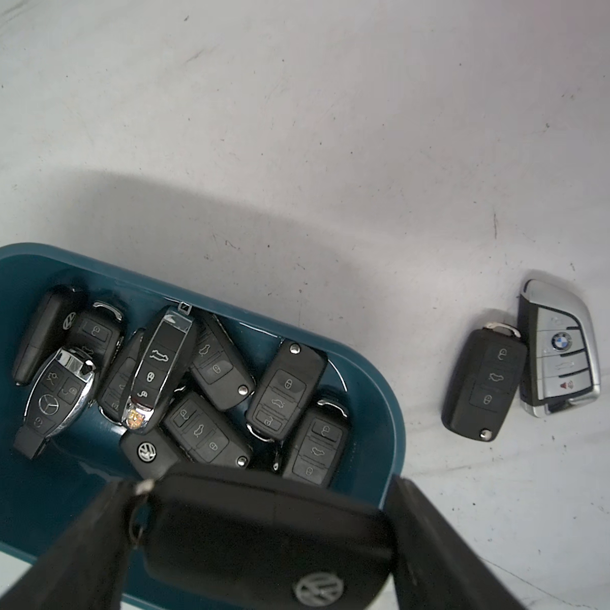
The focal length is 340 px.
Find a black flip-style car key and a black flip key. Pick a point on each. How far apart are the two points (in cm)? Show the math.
Black flip-style car key: at (220, 373), depth ≈ 21.5 cm
Black flip key: at (485, 379), depth ≈ 20.5 cm
Gap in the image plane ≈ 16.0 cm
Depth gap = 21.5 − 20.5 = 1.0 cm
Straight-line distance = √(gap in the image plane² + depth gap²) = √(16.0² + 1.0²) = 16.0 cm
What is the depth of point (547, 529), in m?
0.226
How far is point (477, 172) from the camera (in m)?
0.210
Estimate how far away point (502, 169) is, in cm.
20.8
